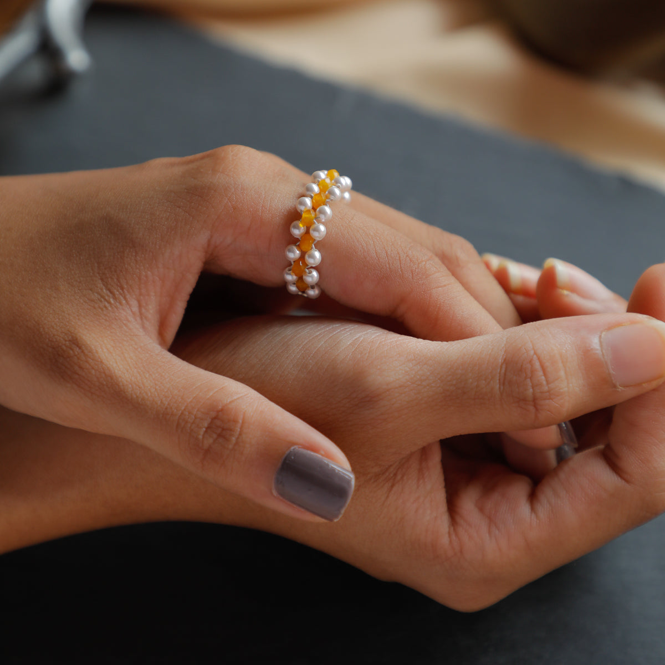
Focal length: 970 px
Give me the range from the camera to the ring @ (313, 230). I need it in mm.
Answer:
~153 mm.
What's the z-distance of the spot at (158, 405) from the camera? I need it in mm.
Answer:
~140 mm.
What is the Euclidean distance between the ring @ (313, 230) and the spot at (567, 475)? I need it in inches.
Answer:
~2.2 in.
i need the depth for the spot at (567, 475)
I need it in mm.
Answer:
~151 mm.
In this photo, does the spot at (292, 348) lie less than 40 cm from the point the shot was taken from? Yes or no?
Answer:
Yes.
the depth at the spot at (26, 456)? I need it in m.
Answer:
~0.166 m.
